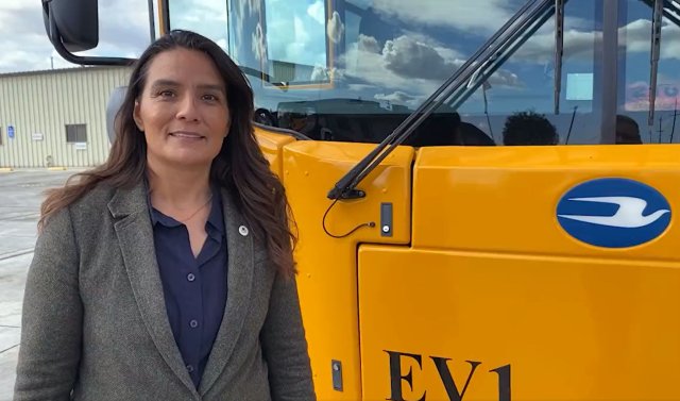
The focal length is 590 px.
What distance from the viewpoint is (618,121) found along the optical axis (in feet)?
5.51

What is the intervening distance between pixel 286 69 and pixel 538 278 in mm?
1144

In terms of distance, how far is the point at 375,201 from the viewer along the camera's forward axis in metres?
1.75

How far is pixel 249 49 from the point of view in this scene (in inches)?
88.4

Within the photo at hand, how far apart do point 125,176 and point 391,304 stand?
0.86m

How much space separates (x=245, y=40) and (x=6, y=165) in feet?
93.8

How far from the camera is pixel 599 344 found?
1.59 meters

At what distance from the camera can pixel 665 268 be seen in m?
1.50

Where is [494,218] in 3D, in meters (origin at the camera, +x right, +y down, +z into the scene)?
(0.43, 0.05, 1.64)

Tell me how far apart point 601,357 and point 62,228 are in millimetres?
1372

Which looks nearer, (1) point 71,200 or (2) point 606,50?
(1) point 71,200

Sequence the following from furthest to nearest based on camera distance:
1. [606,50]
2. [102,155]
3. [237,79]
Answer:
1. [102,155]
2. [606,50]
3. [237,79]

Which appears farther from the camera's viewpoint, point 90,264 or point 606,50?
point 606,50

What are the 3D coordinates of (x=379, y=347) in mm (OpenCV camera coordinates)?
(122, 450, 1825)

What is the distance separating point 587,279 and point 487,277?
0.26m

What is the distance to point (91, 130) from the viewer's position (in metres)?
25.2

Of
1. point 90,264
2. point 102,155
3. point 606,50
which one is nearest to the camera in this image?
point 90,264

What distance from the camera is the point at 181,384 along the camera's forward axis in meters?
1.22

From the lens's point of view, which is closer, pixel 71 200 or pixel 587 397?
pixel 71 200

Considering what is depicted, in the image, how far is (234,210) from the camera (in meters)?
1.43

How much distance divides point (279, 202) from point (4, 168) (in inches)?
1147

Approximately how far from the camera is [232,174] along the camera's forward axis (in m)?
1.51

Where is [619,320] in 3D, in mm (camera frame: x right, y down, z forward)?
(735, 315, 1562)
